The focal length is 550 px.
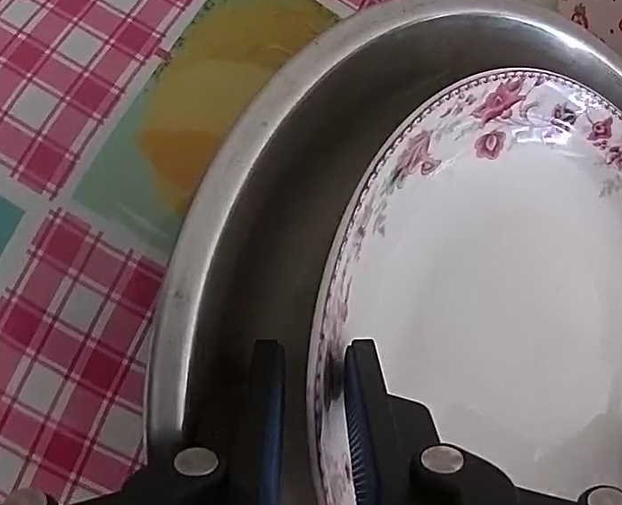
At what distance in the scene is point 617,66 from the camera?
0.17m

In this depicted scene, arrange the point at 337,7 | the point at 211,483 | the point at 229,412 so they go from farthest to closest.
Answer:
the point at 337,7, the point at 229,412, the point at 211,483

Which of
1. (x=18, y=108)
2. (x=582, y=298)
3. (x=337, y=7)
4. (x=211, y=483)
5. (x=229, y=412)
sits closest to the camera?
(x=211, y=483)

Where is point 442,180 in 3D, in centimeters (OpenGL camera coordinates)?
(3.7, 2.0, -15.1)

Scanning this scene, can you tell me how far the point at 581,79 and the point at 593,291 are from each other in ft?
0.24

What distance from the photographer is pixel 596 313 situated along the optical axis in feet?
0.58

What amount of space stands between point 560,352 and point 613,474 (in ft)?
0.19

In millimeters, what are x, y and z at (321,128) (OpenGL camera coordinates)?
(2, 27, -116)

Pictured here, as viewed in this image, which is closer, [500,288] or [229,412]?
[229,412]

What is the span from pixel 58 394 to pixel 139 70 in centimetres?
10.3

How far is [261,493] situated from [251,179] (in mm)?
58

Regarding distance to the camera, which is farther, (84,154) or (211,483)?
(84,154)

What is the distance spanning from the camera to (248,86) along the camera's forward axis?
178 millimetres

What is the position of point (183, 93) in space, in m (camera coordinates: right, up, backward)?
(-0.041, 0.051, -0.168)

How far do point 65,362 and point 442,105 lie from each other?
121 mm

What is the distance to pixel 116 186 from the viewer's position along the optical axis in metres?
0.15

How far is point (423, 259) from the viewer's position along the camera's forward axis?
0.483 ft

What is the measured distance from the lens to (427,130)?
0.440ft

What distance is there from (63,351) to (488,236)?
0.13 meters

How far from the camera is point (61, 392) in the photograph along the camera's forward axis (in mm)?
136

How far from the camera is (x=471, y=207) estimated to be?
0.16 meters

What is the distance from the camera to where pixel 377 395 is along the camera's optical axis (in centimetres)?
10.0

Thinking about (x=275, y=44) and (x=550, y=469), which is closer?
(x=550, y=469)
